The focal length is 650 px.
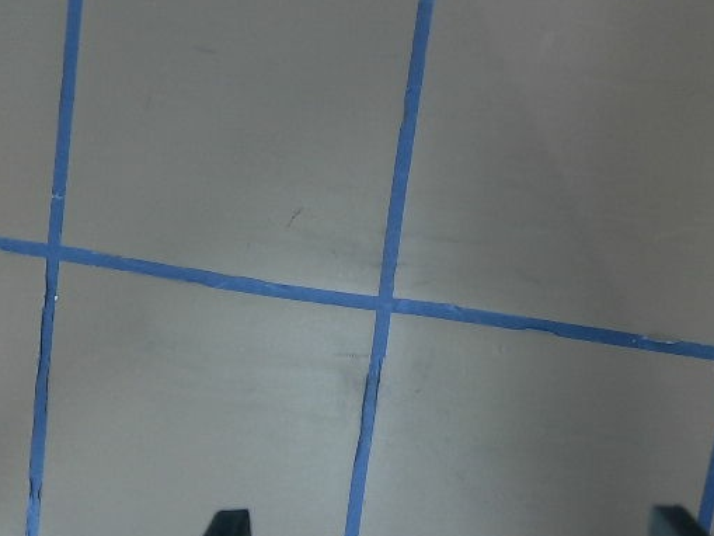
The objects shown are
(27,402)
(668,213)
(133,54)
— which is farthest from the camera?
(27,402)

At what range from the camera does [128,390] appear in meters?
0.480

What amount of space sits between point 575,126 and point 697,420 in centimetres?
21.3

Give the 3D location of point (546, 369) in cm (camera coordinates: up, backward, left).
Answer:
(-6.9, -43.4, -12.9)

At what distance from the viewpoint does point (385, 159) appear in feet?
1.439

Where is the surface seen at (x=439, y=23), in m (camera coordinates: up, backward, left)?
(0.160, -0.426, -0.054)

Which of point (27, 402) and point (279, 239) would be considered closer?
point (279, 239)

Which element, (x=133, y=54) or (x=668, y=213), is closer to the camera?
(x=668, y=213)

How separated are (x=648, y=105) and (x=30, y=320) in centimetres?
45.5

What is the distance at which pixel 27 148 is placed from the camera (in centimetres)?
47.5

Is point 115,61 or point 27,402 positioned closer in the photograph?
point 115,61

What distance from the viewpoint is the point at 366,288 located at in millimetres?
448

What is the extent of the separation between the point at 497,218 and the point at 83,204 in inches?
11.41

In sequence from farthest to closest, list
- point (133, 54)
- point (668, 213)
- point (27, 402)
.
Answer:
point (27, 402) → point (133, 54) → point (668, 213)

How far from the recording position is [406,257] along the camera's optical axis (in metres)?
0.442

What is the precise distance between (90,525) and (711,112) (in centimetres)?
52.5

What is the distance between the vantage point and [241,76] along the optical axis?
1.470 feet

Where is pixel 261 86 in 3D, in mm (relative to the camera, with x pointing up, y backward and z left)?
(123, -447, 64)

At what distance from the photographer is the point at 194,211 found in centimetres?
46.1

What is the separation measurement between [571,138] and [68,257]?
0.360m

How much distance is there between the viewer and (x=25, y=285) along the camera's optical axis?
48.4 centimetres

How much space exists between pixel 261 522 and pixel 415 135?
0.976 ft

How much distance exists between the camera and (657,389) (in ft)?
1.391
